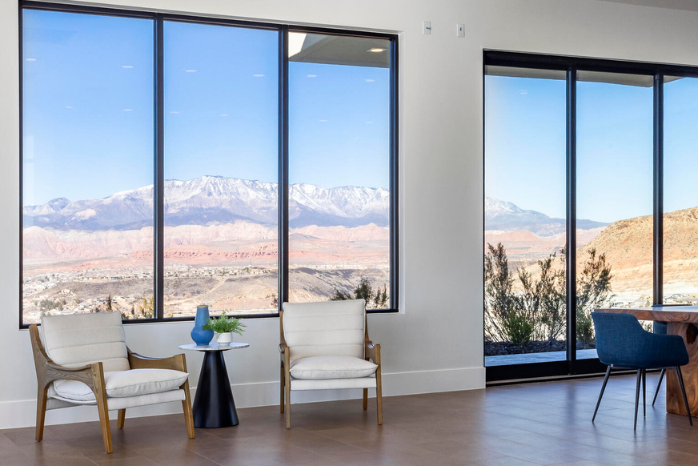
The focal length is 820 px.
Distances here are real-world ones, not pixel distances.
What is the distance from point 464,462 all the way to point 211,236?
309cm

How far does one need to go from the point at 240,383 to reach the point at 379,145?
2520 mm

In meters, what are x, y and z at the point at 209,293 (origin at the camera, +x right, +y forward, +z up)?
(-1.20, 7.00, -0.52)

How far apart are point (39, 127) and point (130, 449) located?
271cm

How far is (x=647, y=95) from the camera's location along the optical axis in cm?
881

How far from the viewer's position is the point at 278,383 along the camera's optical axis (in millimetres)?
7050

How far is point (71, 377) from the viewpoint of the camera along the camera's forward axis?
5.50 metres

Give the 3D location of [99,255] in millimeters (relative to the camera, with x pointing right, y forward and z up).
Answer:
(-2036, 6678, -180)

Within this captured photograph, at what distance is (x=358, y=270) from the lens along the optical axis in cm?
757

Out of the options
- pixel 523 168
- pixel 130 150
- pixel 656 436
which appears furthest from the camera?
pixel 523 168

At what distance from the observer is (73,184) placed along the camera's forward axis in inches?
261

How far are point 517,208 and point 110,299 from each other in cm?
403

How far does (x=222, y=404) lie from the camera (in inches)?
240

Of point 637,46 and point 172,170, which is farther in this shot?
point 637,46

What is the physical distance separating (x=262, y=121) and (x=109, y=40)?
1440 millimetres

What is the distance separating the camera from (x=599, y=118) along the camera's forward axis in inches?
338

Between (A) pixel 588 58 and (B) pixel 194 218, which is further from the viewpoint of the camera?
(A) pixel 588 58

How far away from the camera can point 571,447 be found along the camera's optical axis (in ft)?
17.6

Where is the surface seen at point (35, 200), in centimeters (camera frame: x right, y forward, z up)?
(-249, 650, 26)

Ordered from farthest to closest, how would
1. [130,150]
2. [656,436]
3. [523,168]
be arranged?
[523,168], [130,150], [656,436]

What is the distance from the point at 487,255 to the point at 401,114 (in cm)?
167

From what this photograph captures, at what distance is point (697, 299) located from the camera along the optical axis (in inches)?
356

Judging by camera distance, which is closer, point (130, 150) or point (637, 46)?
point (130, 150)
